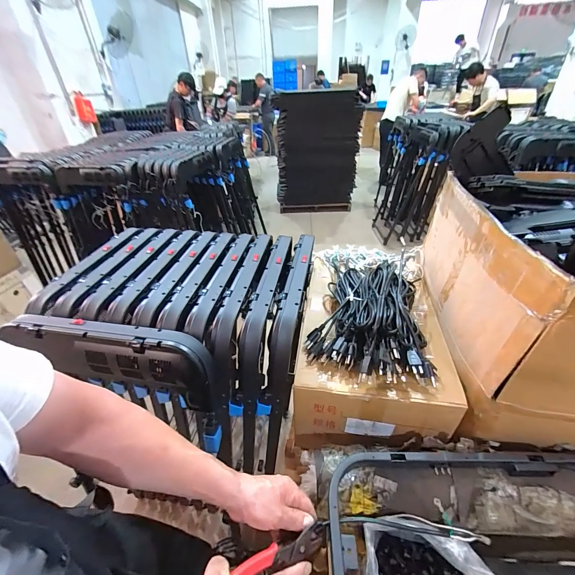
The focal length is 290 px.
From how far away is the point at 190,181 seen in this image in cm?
231.7

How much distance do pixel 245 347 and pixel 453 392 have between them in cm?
43.4

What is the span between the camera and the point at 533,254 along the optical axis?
1.455 feet

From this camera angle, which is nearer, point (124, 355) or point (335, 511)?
point (335, 511)

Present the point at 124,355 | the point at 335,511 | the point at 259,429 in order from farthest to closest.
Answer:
the point at 259,429 → the point at 124,355 → the point at 335,511

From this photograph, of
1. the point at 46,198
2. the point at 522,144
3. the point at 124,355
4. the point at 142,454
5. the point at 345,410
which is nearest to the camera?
the point at 142,454

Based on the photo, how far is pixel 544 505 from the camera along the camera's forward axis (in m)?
0.481

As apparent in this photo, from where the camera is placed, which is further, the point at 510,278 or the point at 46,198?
the point at 46,198

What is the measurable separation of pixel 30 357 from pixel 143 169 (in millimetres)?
1743

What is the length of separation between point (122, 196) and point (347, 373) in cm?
186.8

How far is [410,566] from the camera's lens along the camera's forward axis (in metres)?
0.540

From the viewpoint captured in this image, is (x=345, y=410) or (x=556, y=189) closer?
(x=345, y=410)

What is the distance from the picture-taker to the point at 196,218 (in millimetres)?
2015

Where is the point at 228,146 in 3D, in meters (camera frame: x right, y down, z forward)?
(-0.526, -1.268, 2.611)

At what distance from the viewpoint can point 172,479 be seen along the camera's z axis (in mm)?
414

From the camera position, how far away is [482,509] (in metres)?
0.495

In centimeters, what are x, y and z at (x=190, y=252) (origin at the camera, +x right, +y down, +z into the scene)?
(-27.4, -9.9, 82.5)

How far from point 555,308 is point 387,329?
0.877 ft

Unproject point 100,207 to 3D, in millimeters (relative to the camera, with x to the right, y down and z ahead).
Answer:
(-1313, -564, 2039)

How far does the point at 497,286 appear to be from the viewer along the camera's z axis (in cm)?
52.6

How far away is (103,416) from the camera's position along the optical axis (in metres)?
0.383

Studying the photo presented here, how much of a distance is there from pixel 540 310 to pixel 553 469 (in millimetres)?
290

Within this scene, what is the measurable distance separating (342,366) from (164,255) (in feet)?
1.863
